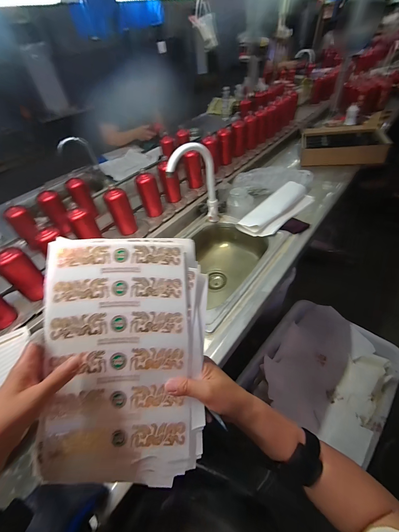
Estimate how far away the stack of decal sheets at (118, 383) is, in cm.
32.4
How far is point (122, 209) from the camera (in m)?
0.862
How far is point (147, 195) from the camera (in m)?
0.939
